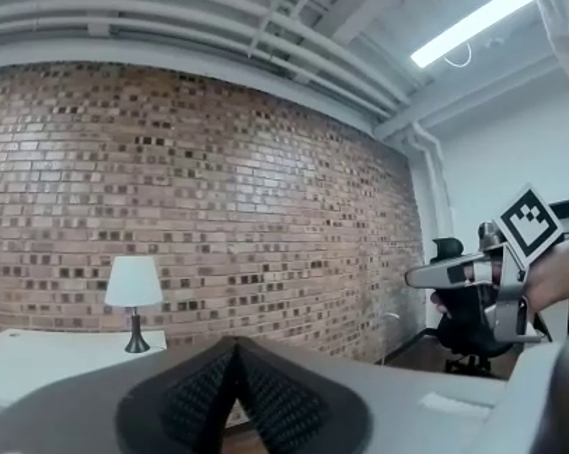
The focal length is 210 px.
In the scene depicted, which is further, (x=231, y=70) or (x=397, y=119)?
(x=397, y=119)

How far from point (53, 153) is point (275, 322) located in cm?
159.2

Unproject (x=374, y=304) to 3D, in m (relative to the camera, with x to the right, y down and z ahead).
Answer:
(0.832, 0.685, 1.851)

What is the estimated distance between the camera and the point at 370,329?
1.776 m

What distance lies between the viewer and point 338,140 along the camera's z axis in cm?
195.0

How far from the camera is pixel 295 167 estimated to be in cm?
154.7

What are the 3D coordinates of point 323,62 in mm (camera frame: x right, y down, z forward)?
(355, -1267, 1449)

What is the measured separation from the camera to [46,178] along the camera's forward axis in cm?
62.0

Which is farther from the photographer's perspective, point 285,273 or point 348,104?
point 348,104

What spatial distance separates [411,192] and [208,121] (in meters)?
2.658

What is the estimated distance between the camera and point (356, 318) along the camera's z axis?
1.679 m

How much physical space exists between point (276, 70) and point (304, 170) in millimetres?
1001

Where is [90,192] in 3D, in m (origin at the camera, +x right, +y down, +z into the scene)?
(-0.929, -0.180, 0.753)

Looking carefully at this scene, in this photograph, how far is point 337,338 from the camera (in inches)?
59.94

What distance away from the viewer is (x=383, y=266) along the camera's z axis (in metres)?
2.009

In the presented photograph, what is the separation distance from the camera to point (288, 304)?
131.1cm

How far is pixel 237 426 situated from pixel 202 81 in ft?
7.439

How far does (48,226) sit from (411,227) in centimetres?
328.2

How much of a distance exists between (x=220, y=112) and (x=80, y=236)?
1.128 meters

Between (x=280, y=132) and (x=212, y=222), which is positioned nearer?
(x=212, y=222)

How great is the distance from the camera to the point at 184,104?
44.41 inches

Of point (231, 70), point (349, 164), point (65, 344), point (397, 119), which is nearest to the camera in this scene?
point (65, 344)

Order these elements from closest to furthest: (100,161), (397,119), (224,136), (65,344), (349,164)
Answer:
(65,344) < (100,161) < (224,136) < (349,164) < (397,119)
